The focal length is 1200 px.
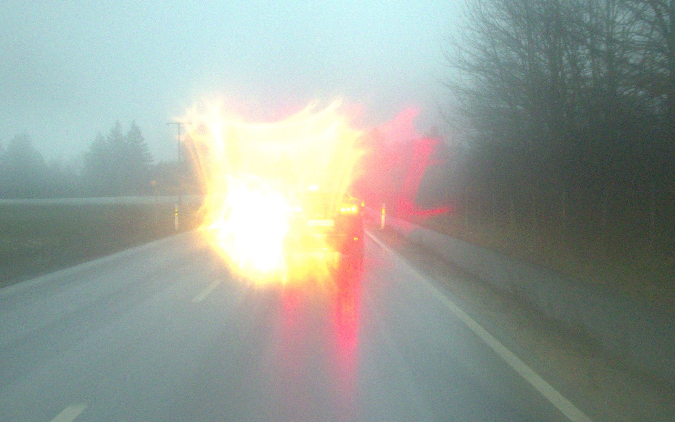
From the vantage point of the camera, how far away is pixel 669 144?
29.6 meters

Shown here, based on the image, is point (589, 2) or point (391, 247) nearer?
point (391, 247)

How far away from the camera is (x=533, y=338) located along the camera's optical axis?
42.4ft

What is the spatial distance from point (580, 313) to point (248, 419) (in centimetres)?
672

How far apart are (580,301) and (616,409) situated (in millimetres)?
5003

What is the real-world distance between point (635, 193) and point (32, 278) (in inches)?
654

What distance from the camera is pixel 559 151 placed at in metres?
36.7

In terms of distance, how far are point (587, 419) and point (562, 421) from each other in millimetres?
234

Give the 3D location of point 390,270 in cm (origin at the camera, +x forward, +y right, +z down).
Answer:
(2338, 107, 122)

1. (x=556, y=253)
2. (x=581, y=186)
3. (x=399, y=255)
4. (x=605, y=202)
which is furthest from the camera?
(x=581, y=186)

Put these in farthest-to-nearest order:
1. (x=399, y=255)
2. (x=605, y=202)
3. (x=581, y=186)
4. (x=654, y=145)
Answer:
(x=581, y=186) → (x=605, y=202) → (x=654, y=145) → (x=399, y=255)

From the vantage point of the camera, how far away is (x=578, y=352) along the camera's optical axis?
40.3 ft

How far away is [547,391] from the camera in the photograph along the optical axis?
30.7ft

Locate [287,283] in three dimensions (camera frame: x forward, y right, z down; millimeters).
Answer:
(23391, -923, 1475)

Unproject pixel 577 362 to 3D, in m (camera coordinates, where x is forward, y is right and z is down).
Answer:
(11.52, 2.32, 1.48)

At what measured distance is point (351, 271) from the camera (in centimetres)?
2354

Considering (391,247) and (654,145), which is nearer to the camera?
(391,247)

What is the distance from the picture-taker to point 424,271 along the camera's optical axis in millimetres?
22676

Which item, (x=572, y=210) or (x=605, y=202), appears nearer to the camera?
(x=605, y=202)

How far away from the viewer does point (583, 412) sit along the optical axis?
27.8ft

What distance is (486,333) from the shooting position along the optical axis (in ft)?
44.0

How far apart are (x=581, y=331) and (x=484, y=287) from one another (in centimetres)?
632

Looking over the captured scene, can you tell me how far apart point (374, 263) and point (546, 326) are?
8.79m
